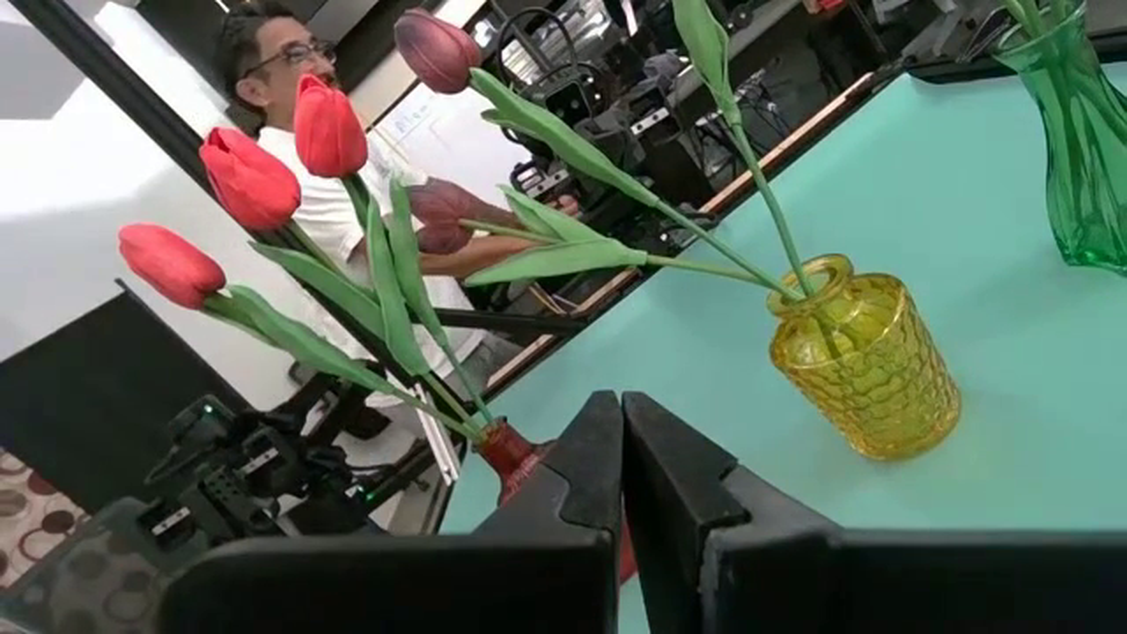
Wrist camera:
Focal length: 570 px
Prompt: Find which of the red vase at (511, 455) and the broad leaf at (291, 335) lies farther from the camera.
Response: the red vase

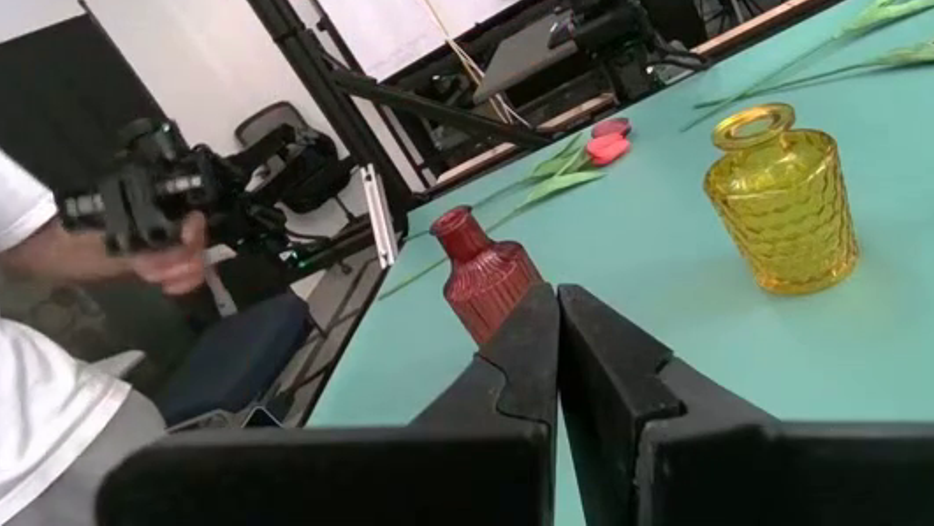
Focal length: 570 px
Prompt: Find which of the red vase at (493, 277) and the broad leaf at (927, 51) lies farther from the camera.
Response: the broad leaf

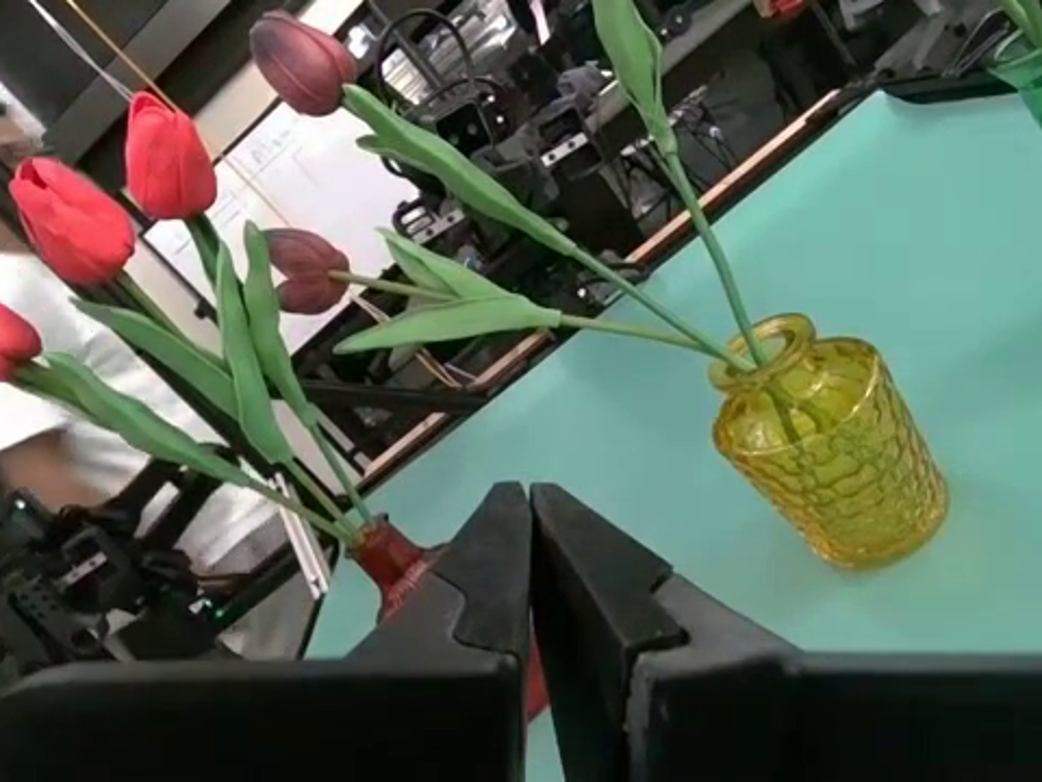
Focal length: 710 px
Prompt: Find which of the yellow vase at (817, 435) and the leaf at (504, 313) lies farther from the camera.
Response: the leaf

